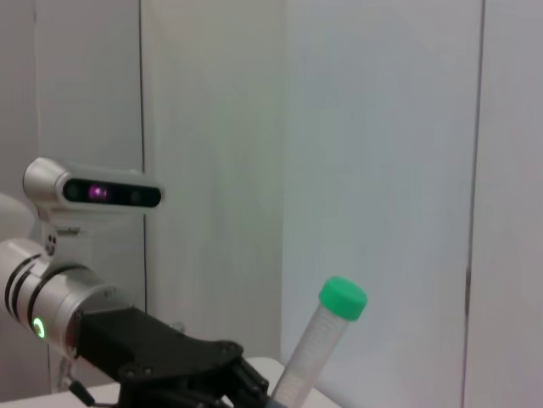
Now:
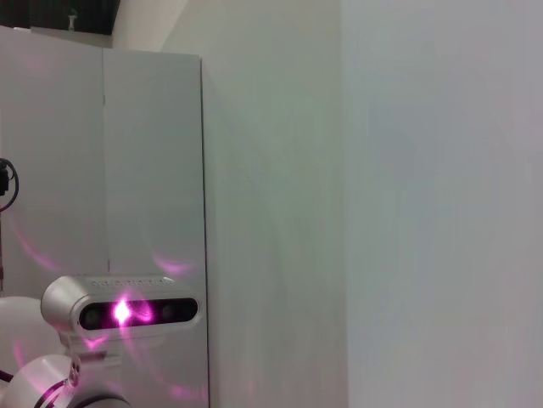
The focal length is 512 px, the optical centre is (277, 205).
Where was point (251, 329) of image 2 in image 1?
[189, 260]
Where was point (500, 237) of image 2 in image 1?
[417, 160]
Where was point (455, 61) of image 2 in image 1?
[389, 0]
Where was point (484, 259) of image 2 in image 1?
[403, 180]
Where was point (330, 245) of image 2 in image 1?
[268, 177]
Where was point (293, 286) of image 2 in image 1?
[232, 218]
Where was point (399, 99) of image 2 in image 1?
[338, 34]
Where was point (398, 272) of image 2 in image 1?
[329, 195]
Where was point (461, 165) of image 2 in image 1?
[389, 97]
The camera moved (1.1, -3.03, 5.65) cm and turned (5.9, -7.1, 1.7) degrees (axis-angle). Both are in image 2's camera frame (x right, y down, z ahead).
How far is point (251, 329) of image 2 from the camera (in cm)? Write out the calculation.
In image 1: (189, 260)
Lens distortion: small
Without the rotation = (189, 260) rotated by (-5.9, 7.1, -1.7) degrees = (255, 315)
Disparity in y = 315 - 329 = -14 px
Pixels from centre = 315 - 205 = 110 px
Depth = (focal length · move down - pixels from centre · move ahead) / disparity = (512 · (-3.03) - 110 · 5.65) / (-14) = (-1551.36 - 621.5) / (-14) = -2172.86 / (-14) = 155.2 cm
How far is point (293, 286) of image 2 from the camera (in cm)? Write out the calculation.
In image 1: (232, 218)
Lens distortion: small
Without the rotation = (232, 218) rotated by (-5.9, 7.1, -1.7) degrees = (297, 271)
Disparity in y = 271 - 286 = -15 px
Pixels from centre = 271 - 205 = 66 px
Depth = (focal length · move down - pixels from centre · move ahead) / disparity = (512 · (-3.03) - 66 · 5.65) / (-15) = (-1551.36 - 372.9) / (-15) = -1924.26 / (-15) = 128.3 cm
